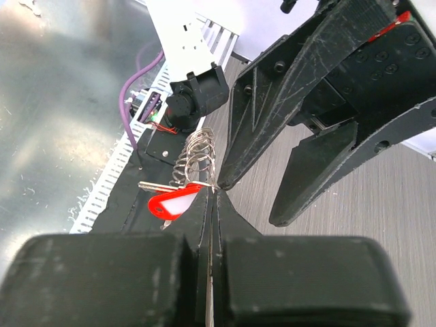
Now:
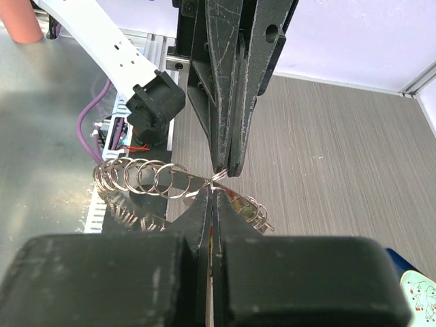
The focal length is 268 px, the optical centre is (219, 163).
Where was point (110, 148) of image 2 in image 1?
[138, 120]
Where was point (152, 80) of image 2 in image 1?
[206, 71]
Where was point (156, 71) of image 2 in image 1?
[212, 64]
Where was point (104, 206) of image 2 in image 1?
[117, 174]
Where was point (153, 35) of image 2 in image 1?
[213, 23]
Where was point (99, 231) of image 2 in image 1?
[106, 199]
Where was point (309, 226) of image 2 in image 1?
hidden
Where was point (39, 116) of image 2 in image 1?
[81, 66]
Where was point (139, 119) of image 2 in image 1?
[179, 104]
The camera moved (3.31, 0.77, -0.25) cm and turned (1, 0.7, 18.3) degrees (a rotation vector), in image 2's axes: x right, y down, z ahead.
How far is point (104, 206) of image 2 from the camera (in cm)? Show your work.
Same point in image 1: (117, 174)
Lens distortion: small
Corrected for the turn = (117, 174) rotated by (-1, -0.7, -18.3) degrees = (123, 211)
Parallax in x = 123 - 104 = 19 px
Pixels from centre = 123 - 219 = -96 px
Depth = (focal length · move right - pixels from centre · move ahead) / parallax = (268 · 3.31 - (-96) · (-0.25)) / 19 = (887.08 - 24) / 19 = 863.08 / 19 = 45.4 cm
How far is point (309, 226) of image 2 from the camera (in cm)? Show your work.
Same point in image 1: hidden, so can't triangulate
Estimated depth ≈ 51.1 cm
